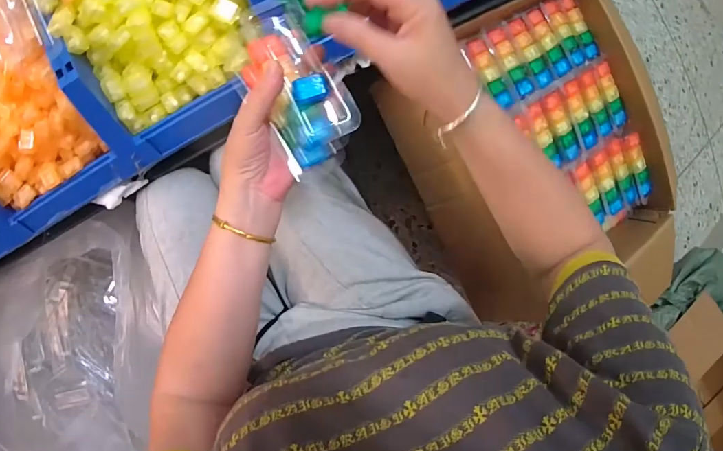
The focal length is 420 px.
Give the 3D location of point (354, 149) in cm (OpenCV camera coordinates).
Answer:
(-1.4, -16.5, 91.6)

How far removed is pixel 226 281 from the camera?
1.122 feet

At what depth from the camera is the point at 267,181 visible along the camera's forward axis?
0.347 metres

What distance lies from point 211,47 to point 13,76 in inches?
8.45

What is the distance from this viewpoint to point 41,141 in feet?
1.103

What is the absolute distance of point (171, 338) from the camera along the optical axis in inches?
13.65

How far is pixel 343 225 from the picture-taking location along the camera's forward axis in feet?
1.621

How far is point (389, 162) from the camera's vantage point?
0.939 meters

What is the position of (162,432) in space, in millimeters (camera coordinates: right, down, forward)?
(-155, 181, 297)

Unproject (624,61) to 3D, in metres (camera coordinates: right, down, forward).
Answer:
(0.448, -0.241, 0.556)

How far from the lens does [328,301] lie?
1.667ft

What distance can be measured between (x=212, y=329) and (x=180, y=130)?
0.213 meters

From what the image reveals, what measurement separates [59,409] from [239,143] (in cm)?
82.6

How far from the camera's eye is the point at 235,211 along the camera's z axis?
1.127 ft

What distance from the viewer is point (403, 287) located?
506mm

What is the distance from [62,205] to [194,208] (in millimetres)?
157
